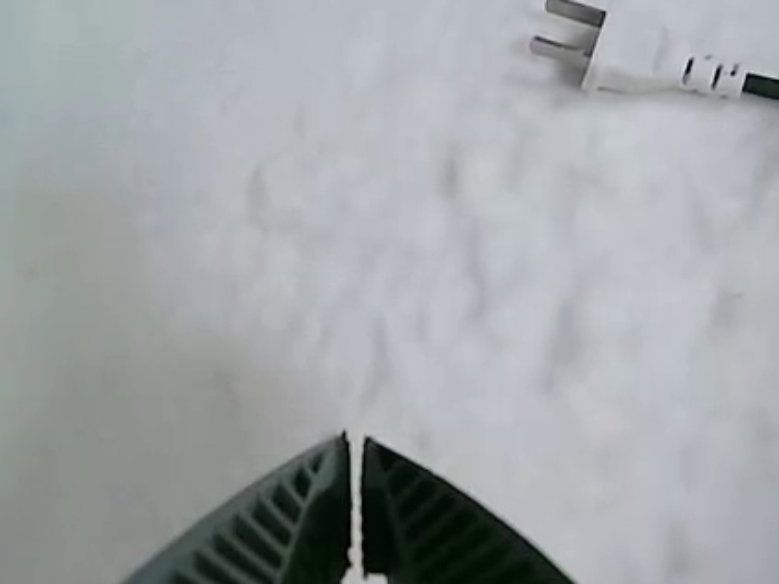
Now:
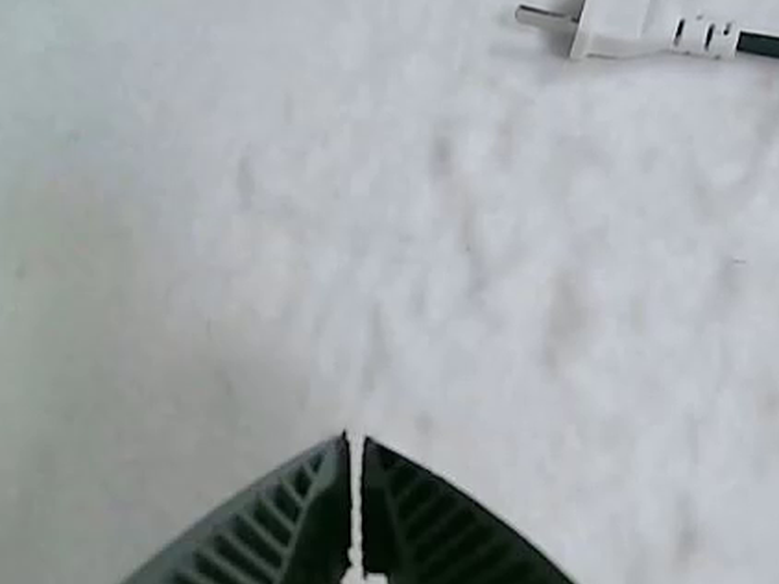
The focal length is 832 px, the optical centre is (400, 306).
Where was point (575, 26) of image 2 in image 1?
[587, 60]
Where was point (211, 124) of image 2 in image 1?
[225, 135]
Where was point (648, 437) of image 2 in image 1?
[643, 462]
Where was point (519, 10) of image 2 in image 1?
[534, 41]
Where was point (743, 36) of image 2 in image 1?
[749, 77]
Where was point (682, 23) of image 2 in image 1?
[691, 62]
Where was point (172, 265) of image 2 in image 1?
[180, 271]
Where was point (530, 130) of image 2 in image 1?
[539, 157]
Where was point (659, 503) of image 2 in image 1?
[652, 528]
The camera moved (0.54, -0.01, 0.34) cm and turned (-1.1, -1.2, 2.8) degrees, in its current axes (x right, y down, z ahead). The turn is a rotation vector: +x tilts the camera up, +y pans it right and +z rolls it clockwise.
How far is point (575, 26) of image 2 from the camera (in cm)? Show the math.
Match in image 1: (587, 60)
Lens distortion: small
With the camera's turn undone = (587, 60) rotated by (1.1, 1.2, -2.8) degrees = (594, 32)
Parallax in x = 594 - 575 = 19 px
Pixels from centre = 594 - 400 = 194 px
Depth = (focal length * move right - pixels from centre * move ahead) / parallax = (832 * 0.54 - 194 * 0.34) / 19 = (449.28 - 65.96) / 19 = 383.32 / 19 = 20.2 cm
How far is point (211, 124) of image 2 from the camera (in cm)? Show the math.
Match in image 1: (225, 135)
Lens distortion: small
With the camera's turn undone = (225, 135) rotated by (1.1, 1.2, -2.8) degrees = (234, 127)
Parallax in x = 234 - 211 = 23 px
Pixels from centre = 234 - 400 = -166 px
Depth = (focal length * move right - pixels from centre * move ahead) / parallax = (832 * 0.54 - (-166) * 0.34) / 23 = (449.28 - (-56.44)) / 23 = 505.72 / 23 = 22.0 cm
